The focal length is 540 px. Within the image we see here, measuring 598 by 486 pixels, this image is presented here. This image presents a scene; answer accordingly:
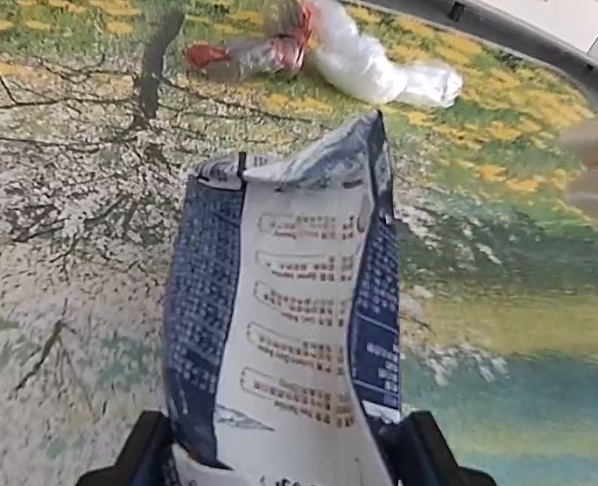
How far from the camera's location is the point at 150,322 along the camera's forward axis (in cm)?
17.4

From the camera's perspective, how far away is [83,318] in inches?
6.60

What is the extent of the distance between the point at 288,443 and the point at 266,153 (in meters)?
0.171

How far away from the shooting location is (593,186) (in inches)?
6.24

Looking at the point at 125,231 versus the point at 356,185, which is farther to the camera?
the point at 125,231

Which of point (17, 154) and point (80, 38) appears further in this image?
point (80, 38)

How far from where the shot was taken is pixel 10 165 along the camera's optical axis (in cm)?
19.9

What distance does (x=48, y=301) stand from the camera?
0.167 m

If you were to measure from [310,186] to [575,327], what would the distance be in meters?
0.176

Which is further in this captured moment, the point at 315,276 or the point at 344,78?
the point at 344,78

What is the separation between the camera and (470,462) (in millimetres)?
176

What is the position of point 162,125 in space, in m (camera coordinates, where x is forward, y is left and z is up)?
(0.239, 0.063, 0.055)

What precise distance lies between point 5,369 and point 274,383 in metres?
0.095

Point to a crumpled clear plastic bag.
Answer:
(383,65)

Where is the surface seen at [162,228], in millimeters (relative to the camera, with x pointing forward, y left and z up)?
(202, 52, 6)

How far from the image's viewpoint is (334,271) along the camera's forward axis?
0.409ft

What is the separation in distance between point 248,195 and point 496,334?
0.442ft

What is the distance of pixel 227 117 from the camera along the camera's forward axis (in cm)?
25.7

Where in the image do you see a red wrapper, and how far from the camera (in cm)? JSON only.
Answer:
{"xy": [242, 53], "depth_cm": 26.4}
